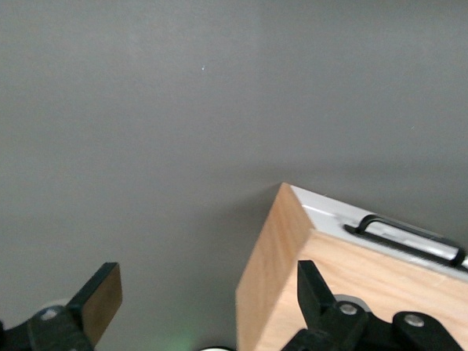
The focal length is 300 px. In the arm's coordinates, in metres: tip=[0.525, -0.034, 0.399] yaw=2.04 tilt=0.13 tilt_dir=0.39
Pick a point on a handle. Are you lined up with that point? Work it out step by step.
Handle: at (357, 231)
Going straight down, the gripper lands at: (225, 152)
Offset right in the image ~ 0.188 m
Offset up in the image ~ -0.091 m
Image right, in the arm's axes = (cos(yaw), sin(yaw)) = (cos(2.04), sin(2.04)) = (-0.452, 0.892)
Image up, in the arm's axes = (-sin(yaw), cos(yaw)) = (-0.892, -0.452)
Move = offset right * image right + offset up * image up = 0.188 * (-0.452, 0.892) + (-0.091) * (-0.892, -0.452) = (-0.004, 0.209) m
Target = tip + move = (0.525, -0.034) + (-0.004, 0.209) = (0.521, 0.175) m
Distance to move = sqrt((-0.004)**2 + 0.209**2) = 0.209 m
Lined up (within 0.02 m)? 0.209 >= 0.02, so no
